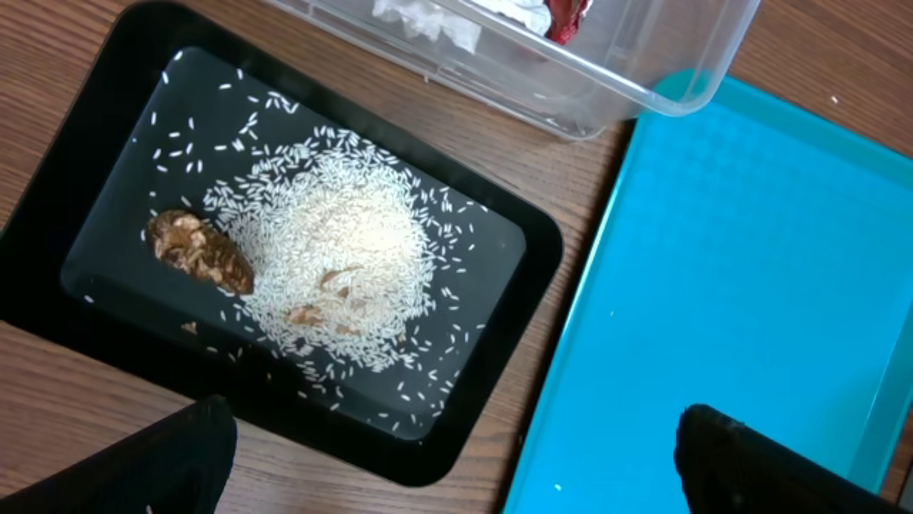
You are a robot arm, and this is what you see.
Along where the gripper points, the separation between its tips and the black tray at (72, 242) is 17.2 cm.
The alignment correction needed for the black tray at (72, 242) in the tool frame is 22.4 cm left and 3.6 cm down.
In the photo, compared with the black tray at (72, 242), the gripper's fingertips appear lower.
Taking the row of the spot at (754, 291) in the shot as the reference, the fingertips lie below it.
